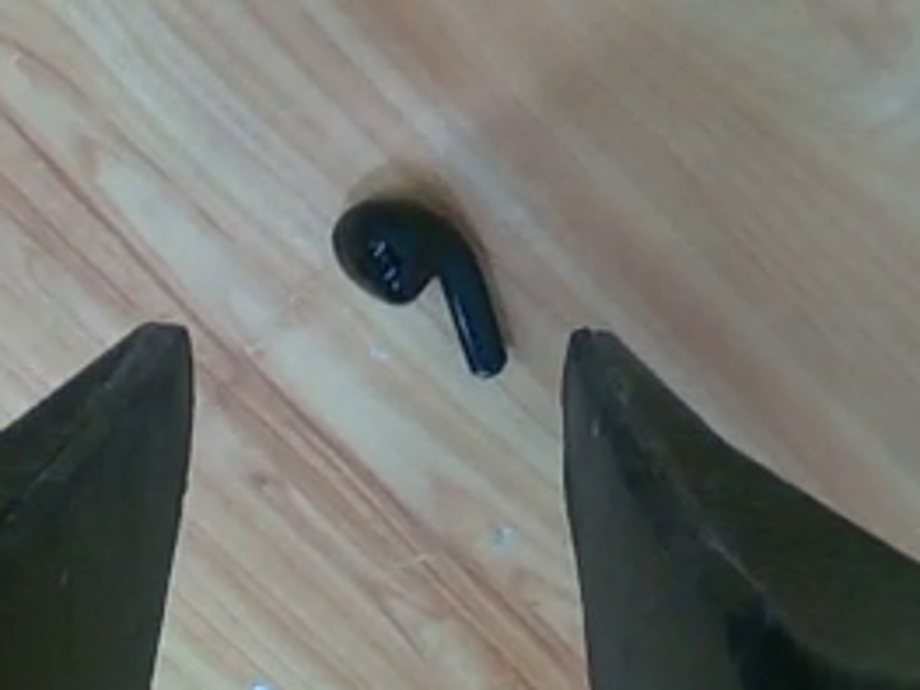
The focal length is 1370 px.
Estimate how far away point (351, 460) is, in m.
0.217
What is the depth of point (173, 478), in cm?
13.9
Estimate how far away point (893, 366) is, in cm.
19.5
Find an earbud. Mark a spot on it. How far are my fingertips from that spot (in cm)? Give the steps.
Where the fingertips would meet: pixel (375, 366), depth ~ 14.9 cm
Earbud: pixel (393, 246), depth ~ 19.1 cm
Forward = object depth - fingertip depth = 19.1 - 14.9 = 4.2 cm
Right of the fingertips ~ 0.1 cm
Down from the fingertips ~ -1.1 cm
Straight-line distance = sqrt(forward**2 + right**2 + down**2) = sqrt(4.2**2 + 0.1**2 + (-1.1)**2) = 4.3 cm
